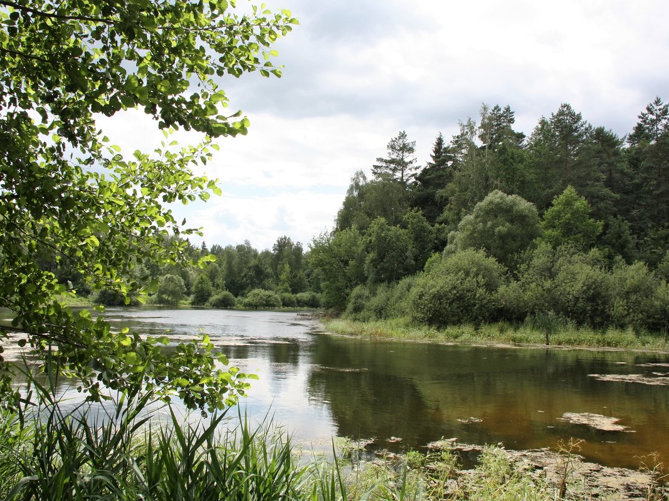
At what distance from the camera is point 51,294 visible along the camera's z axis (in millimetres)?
3800

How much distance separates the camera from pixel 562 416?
11.9m

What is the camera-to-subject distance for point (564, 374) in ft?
60.5

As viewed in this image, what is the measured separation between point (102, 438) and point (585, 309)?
33.7 m

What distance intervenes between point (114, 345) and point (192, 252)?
1.38 meters

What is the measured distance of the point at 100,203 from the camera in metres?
3.92

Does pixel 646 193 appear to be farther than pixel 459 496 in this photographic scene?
Yes

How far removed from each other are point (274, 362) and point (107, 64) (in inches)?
685

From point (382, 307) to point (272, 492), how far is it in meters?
42.1

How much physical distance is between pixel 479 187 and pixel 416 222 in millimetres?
7480

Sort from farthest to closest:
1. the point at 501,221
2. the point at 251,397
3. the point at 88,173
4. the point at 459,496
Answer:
the point at 501,221 > the point at 251,397 > the point at 459,496 > the point at 88,173

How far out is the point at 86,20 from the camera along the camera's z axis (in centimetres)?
316

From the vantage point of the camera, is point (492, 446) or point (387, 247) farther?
point (387, 247)

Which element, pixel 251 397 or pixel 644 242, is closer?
pixel 251 397

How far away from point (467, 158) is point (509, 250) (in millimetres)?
14751

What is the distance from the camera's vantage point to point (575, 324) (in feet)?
105

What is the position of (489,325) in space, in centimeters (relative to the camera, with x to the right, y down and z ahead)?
(1030, 496, 3416)

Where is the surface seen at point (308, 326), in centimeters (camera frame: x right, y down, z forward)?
(-227, 674, 4562)

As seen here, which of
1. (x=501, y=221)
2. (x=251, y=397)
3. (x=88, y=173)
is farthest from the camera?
(x=501, y=221)

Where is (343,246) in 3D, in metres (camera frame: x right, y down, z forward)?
(1.06, -0.45, 57.84)

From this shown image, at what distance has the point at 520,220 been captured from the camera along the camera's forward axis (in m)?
45.4

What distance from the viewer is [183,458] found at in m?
3.29

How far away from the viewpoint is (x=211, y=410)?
373 cm
